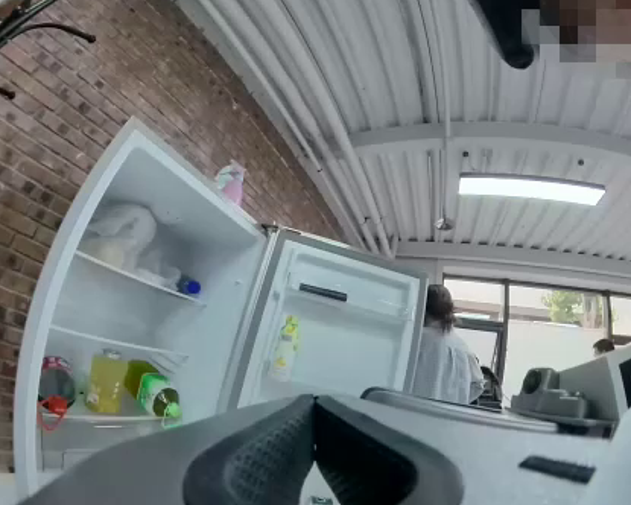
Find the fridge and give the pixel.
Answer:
[81,428]

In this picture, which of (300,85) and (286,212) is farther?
(286,212)

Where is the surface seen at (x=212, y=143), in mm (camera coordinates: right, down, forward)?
(-538, -586, 1126)

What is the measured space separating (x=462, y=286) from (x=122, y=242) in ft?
12.380

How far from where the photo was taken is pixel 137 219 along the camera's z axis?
0.548 metres

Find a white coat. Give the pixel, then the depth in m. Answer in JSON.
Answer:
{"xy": [446, 352], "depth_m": 0.819}

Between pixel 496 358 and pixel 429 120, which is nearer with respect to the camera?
pixel 429 120

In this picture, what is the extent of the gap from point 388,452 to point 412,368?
2.044 ft

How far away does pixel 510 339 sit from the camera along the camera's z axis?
246.9 cm

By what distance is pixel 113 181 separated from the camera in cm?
46.7

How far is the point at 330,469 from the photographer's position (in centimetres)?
7.5

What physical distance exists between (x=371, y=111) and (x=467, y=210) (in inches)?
62.28

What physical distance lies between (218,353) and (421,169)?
7.450ft

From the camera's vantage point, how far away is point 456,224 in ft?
8.669

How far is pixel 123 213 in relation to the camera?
1.742ft

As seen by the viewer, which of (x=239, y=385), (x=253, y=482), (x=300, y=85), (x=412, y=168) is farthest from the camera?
(x=412, y=168)

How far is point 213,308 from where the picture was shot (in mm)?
653

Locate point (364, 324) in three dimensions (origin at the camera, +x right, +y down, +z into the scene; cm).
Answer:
(13.3, 19.4, 59.3)

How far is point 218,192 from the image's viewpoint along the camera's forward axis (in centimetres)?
55.2
